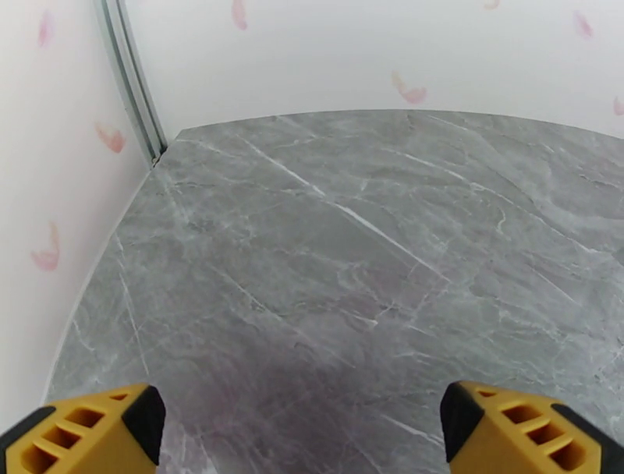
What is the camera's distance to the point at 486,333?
0.644 feet

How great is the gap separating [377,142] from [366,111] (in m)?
0.092

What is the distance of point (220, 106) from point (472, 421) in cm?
49.0

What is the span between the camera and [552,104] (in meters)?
0.380

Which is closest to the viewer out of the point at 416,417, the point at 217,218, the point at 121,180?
the point at 416,417

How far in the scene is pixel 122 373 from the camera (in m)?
0.204

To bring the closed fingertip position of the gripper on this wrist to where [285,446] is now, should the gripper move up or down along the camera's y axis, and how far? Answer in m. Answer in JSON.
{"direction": "down", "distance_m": 0.069}

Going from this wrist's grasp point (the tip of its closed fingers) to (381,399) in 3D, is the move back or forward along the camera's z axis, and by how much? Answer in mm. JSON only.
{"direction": "forward", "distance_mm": 88}

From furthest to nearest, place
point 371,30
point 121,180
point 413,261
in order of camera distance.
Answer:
point 121,180 → point 371,30 → point 413,261

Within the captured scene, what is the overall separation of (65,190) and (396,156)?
386mm

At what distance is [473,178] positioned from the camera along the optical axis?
31.2 centimetres

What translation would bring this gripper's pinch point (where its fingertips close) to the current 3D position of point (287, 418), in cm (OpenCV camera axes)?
(-1.3, 5.6, 8.7)

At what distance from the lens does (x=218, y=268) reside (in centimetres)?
26.6

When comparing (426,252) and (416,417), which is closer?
(416,417)

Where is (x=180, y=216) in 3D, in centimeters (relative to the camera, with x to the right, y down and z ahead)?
(-12.9, -3.1, 32.2)

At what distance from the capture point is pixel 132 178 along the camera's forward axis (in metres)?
0.433

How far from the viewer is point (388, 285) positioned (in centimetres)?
23.5

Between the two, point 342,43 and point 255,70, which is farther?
point 255,70

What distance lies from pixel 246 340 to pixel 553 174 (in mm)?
395

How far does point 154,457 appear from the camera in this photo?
0.253 feet

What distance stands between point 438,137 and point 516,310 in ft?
0.833

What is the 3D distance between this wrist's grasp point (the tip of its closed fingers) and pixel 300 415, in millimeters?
103

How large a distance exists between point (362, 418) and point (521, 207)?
0.836 ft

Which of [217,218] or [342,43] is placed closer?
[217,218]

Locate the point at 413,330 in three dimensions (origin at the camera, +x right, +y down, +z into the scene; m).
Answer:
(0.073, 0.057, 0.208)

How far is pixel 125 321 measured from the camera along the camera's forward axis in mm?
237

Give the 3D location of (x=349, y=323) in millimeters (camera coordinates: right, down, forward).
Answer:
(30, 53, 218)
